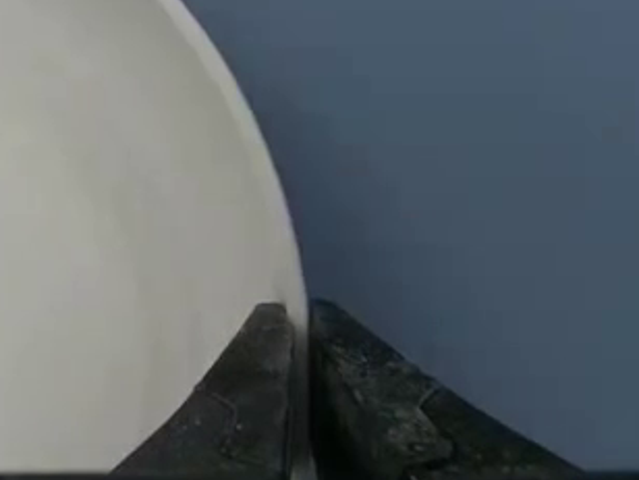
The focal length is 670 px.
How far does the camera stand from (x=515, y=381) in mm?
138

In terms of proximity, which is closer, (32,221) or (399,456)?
(399,456)

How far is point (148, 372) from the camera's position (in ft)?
0.440

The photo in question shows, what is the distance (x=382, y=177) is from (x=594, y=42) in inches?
2.16

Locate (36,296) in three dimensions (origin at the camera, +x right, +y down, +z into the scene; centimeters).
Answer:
(-6.1, 1.2, 13.9)

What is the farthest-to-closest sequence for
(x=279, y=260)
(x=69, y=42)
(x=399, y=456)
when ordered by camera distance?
(x=69, y=42) → (x=279, y=260) → (x=399, y=456)

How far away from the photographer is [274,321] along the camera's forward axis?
0.315ft

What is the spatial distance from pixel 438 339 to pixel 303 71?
0.067 metres

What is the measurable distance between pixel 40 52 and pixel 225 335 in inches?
2.76

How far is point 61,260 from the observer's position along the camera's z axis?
139 millimetres

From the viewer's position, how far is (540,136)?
14.9 cm

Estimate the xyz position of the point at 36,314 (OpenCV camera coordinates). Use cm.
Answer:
(-6.1, 1.6, 13.8)

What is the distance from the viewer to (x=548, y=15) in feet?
0.506

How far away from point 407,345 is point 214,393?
74 mm

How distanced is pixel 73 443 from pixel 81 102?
7.1 cm

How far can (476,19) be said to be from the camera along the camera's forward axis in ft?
0.508

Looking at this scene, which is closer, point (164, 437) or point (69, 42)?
point (164, 437)

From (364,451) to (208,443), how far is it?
0.059 feet

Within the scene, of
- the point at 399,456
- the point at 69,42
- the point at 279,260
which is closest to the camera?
the point at 399,456

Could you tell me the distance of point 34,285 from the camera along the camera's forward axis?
13.9cm

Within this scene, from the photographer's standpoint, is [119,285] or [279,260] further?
[119,285]

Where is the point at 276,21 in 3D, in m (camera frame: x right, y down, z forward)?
(-0.010, -0.052, 0.158)

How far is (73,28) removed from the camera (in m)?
0.129
